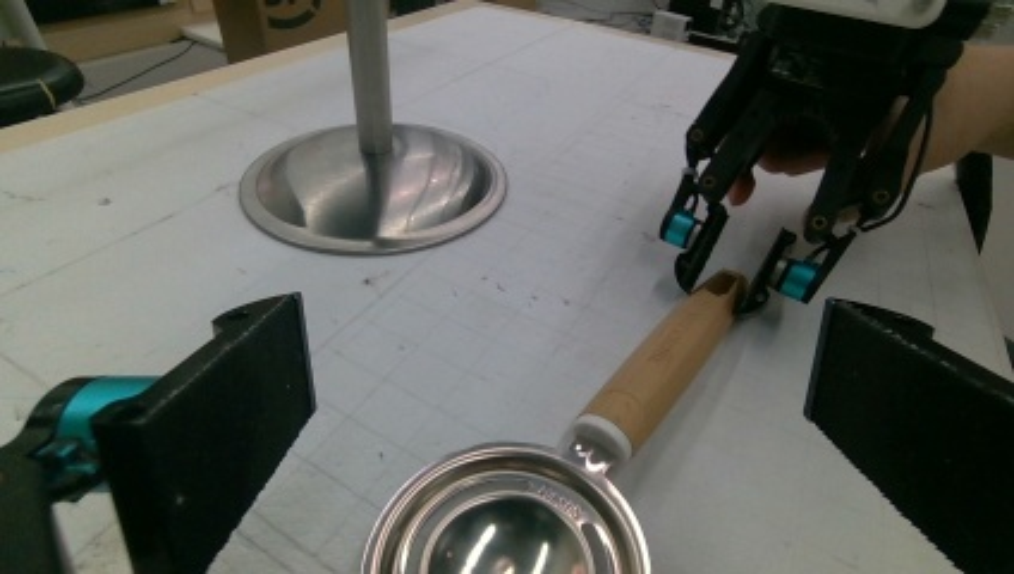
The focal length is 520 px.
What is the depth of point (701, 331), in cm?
20.1
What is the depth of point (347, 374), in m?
0.191
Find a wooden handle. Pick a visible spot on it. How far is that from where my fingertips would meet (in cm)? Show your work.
Where the fingertips would meet: at (551, 321), depth ~ 11.4 cm
Wooden handle: at (634, 400), depth ~ 16.9 cm
Ahead = object depth - fingertip depth = 16.9 - 11.4 = 5.5 cm
Right of the fingertips ~ 3.2 cm
Down from the fingertips ~ 3.0 cm
Straight-line distance = sqrt(ahead**2 + right**2 + down**2) = sqrt(5.5**2 + 3.2**2 + 3.0**2) = 7.0 cm
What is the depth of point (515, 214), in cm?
28.5
